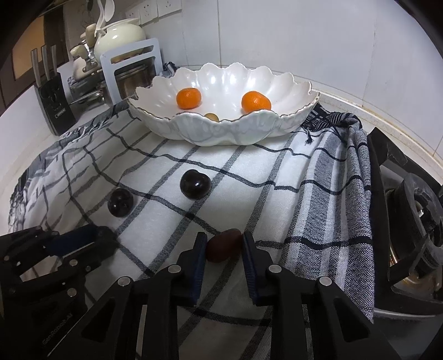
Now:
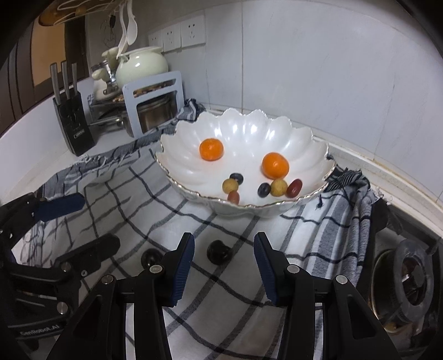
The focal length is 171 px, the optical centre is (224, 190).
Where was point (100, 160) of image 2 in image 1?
[80, 130]
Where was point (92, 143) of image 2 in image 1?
[73, 121]
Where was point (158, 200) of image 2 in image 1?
[133, 149]
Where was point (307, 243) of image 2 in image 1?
[300, 175]
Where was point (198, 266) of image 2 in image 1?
[172, 205]
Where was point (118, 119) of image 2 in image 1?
[98, 93]
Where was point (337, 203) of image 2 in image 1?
[329, 137]
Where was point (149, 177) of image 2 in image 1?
[126, 133]
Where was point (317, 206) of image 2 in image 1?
[307, 142]
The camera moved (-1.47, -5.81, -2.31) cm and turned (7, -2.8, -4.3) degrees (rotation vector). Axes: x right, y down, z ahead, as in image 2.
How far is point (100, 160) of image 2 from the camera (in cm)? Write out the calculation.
Match in image 1: (80, 130)
Lens distortion: too large to triangulate
Estimated depth ≈ 34.2 cm
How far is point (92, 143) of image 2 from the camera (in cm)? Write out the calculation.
Match in image 1: (73, 121)
Lens distortion: too large to triangulate
Estimated depth ≈ 43.5 cm
